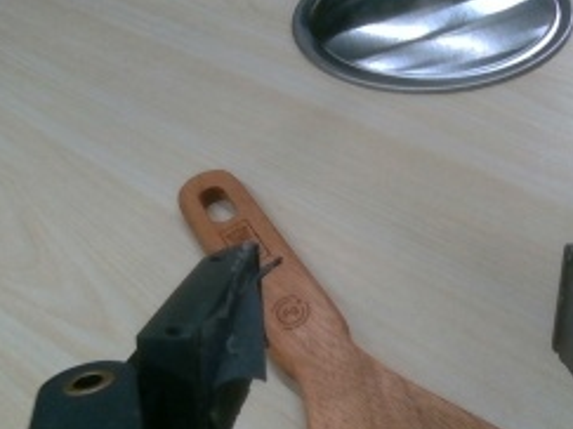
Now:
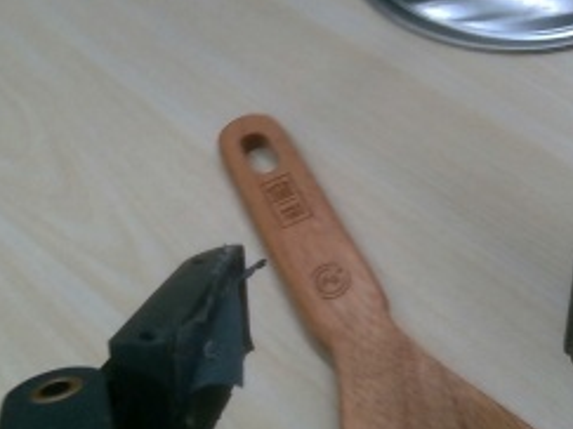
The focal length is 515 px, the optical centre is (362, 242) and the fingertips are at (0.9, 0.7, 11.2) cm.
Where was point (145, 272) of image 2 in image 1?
[112, 327]
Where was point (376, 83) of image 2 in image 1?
[324, 132]
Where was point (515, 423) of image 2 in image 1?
[479, 424]
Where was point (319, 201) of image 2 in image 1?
[276, 241]
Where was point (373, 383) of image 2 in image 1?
[338, 403]
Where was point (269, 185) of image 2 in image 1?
[229, 231]
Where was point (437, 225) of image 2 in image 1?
[390, 251]
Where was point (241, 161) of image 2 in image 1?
[201, 213]
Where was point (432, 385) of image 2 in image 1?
[396, 398]
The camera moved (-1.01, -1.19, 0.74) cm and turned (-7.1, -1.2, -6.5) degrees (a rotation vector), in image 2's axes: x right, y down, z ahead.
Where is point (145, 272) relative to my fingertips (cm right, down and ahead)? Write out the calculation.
In image 1: (112, 327)
Lens distortion: small
Corrected for the turn = (112, 327) rotated by (7.1, 1.2, 6.5) degrees = (123, 234)
Disparity in y = 234 - 272 = -38 px
Pixels from centre = 234 - 242 = -8 px
Depth = (focal length × move down - pixels from centre × move ahead) / disparity = (515 × (-1.19) - (-8) × 0.74) / (-38) = (-612.85 - (-5.92)) / (-38) = -606.93 / (-38) = 16.0 cm
Right of the camera = (x - centre x) × depth / focal length = (145 - 362) × 16.0 / 515 = -6.7 cm
Down from the camera = (y - centre y) × depth / focal length = (272 - 242) × 16.0 / 515 = 0.9 cm
From the fingertips = (right, down, depth) - fingertips = (-6.7, 0.9, 16.0) - (0.9, 0.7, 11.2) = (-7.6, 0.2, 4.8) cm
Would the fingertips close on that exact spot? no
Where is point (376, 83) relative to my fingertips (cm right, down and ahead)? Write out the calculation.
In image 1: (324, 132)
Lens distortion: small
Corrected for the turn = (324, 132) rotated by (7.1, 1.2, 6.5) degrees = (350, 60)
Disparity in x = 350 - 376 = -26 px
Pixels from centre = 350 - 362 = -12 px
Depth = (focal length × move right - pixels from centre × move ahead) / disparity = (515 × (-1.01) - (-12) × 0.74) / (-26) = (-520.15 - (-8.88)) / (-26) = -511.27 / (-26) = 19.7 cm
Right of the camera = (x - centre x) × depth / focal length = (376 - 362) × 19.7 / 515 = 0.5 cm
Down from the camera = (y - centre y) × depth / focal length = (83 - 242) × 19.7 / 515 = -6.1 cm
From the fingertips = (right, down, depth) - fingertips = (0.5, -6.1, 19.7) - (0.9, 0.7, 11.2) = (-0.4, -6.8, 8.5) cm
Would the fingertips close on that exact spot? no
